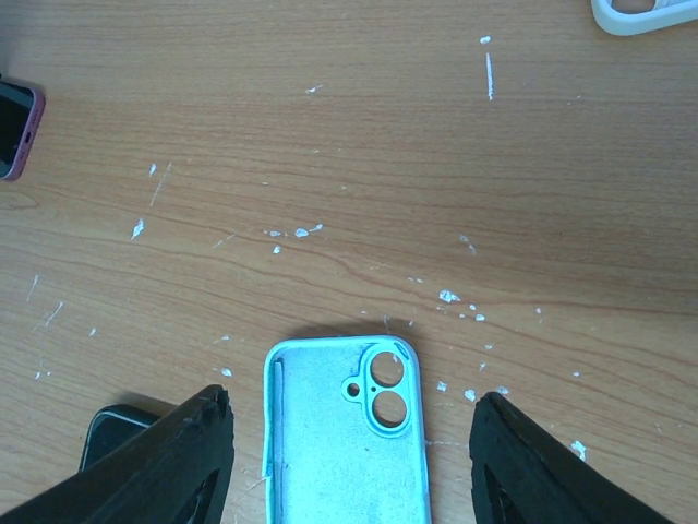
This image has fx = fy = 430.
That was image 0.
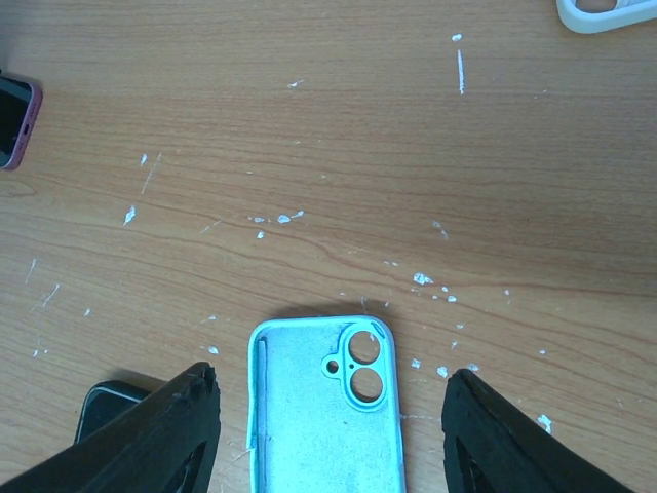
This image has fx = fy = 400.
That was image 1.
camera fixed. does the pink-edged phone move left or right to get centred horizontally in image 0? right
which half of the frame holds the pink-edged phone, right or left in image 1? left
